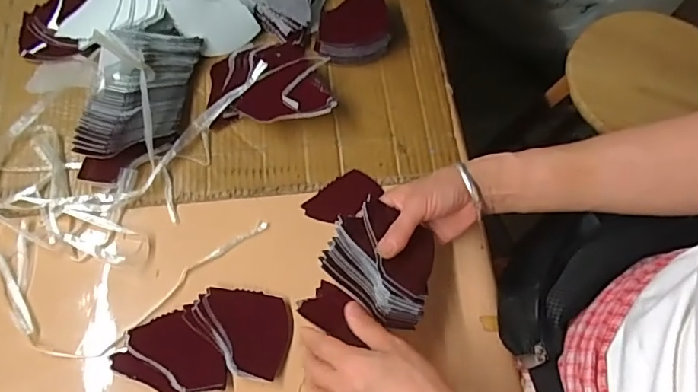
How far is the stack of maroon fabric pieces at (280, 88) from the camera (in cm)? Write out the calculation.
Endpoints: (207, 106), (332, 93)
Actual span ≈ 14.4 cm
Apparent span = √((332 - 207)² + (106 - 93)²) = 126 px
Focal length ≈ 510 px
Distance from the camera = focal length · actual span / apparent span = 510 · 14.4 / 126 = 58.3 cm
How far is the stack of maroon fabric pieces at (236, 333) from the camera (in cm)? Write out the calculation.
Endpoints: (188, 319), (293, 319)
Actual span ≈ 10.1 cm
Apparent span = 293 - 188 = 105 px
Distance from the camera = focal length · actual span / apparent span = 510 · 10.1 / 105 = 49.1 cm
